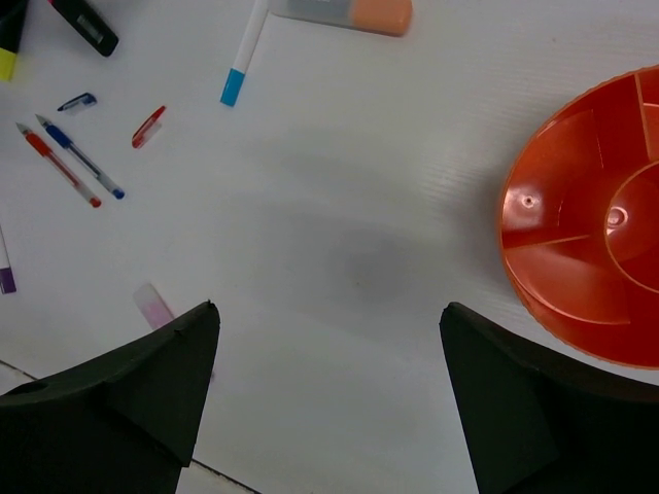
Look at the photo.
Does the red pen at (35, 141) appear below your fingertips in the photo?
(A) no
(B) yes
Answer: A
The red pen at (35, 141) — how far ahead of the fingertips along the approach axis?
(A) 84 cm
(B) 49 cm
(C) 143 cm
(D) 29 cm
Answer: D
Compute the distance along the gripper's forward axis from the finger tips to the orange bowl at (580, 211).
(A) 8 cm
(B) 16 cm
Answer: A
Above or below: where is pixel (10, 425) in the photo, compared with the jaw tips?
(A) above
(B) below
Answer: B
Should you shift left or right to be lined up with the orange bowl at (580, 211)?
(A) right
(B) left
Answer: A
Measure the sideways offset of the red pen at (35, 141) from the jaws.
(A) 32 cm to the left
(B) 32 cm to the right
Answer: A
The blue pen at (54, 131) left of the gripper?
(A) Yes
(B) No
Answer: A
